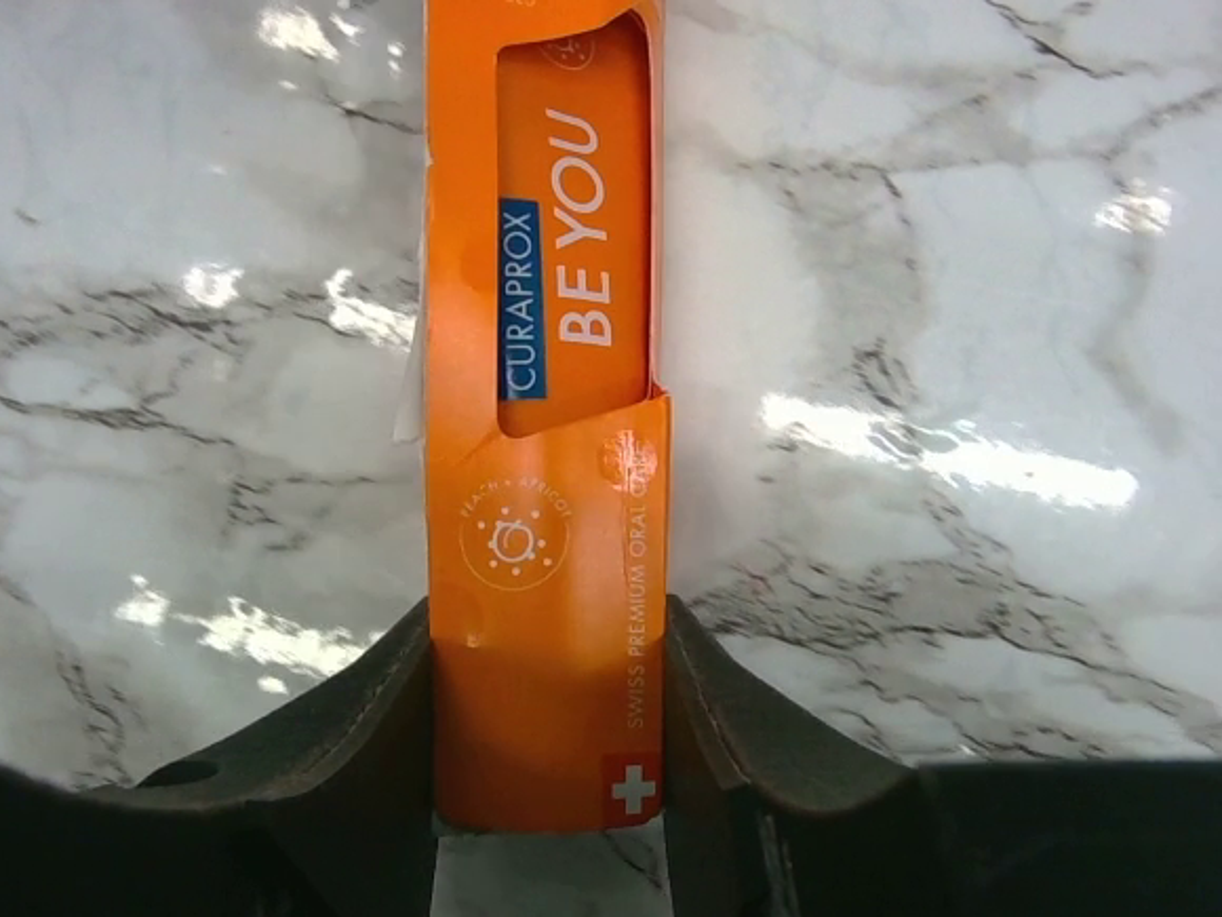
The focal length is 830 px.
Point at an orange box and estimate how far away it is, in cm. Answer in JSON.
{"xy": [546, 401], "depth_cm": 12.2}
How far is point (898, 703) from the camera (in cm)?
15.1
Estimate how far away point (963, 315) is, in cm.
15.1
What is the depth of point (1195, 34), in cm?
15.0
